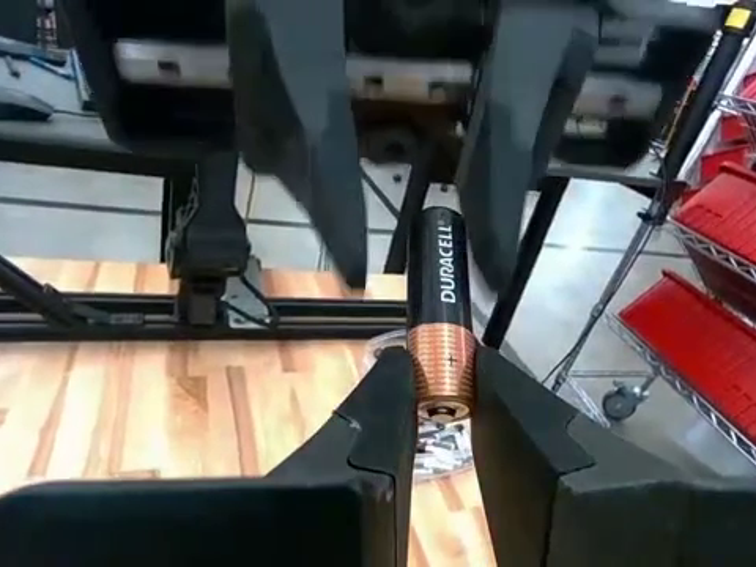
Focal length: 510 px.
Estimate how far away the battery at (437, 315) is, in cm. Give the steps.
Real span ≈ 1.3 cm
Endpoints: (408, 315), (470, 315)
Span in pixels = 470 - 408 = 62 px
Distance from the camera = focal length · real span / span in pixels = 510 · 1.3 / 62 = 10.7 cm
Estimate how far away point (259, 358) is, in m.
0.637
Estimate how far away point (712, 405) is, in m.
1.309
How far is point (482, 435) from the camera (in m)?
0.088
